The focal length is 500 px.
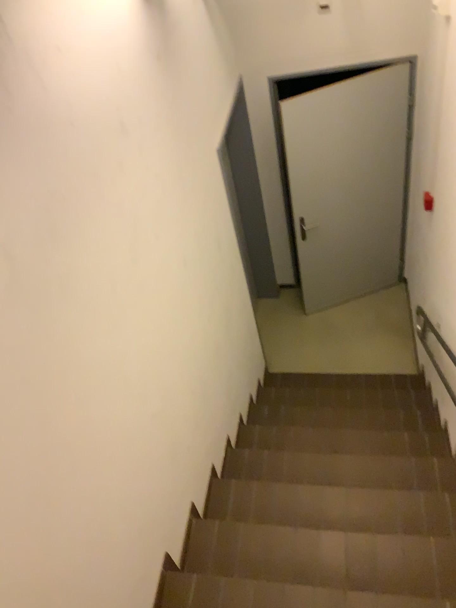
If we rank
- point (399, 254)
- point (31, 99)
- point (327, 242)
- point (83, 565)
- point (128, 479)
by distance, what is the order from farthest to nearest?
point (399, 254) > point (327, 242) > point (128, 479) > point (83, 565) > point (31, 99)

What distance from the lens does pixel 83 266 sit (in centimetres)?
135

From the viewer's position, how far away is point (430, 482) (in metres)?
2.46

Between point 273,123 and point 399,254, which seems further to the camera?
point 399,254

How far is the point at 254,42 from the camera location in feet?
11.1

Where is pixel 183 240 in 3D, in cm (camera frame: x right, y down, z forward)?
(-19, -24, 213)

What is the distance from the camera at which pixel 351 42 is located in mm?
3316

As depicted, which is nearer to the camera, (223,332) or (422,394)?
(223,332)

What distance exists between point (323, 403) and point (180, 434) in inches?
67.5

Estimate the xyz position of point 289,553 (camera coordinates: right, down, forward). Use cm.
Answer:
(25, 102, 202)

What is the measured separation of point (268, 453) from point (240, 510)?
539mm

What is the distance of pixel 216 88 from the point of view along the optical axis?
279 cm

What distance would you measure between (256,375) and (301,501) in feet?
3.75

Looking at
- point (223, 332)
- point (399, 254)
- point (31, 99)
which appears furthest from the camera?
point (399, 254)

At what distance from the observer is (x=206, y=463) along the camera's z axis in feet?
7.79

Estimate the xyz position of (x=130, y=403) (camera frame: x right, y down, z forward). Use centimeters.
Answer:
(-30, 33, 159)

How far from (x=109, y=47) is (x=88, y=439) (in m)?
1.15

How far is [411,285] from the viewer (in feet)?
13.9

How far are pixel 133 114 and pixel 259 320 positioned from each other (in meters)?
3.17

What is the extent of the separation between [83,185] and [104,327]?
40 centimetres

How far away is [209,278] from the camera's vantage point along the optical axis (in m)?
2.47

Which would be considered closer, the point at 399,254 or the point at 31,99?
the point at 31,99

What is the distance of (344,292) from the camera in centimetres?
453
